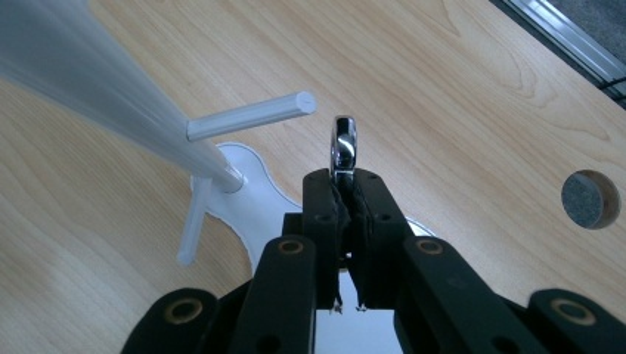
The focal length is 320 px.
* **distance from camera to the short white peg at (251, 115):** 103 mm
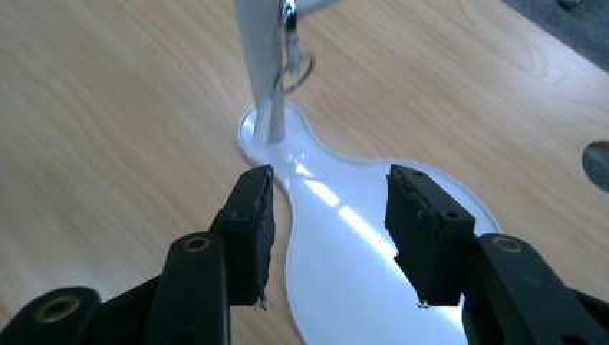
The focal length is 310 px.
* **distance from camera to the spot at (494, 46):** 304 mm
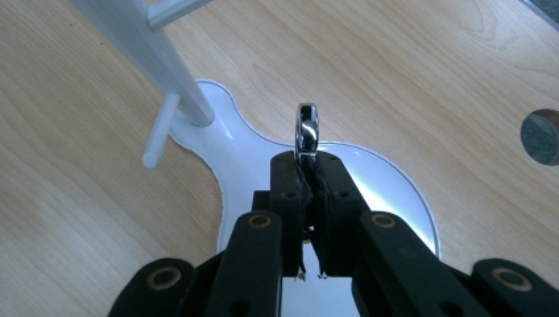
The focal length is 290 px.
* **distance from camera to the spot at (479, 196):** 236 mm
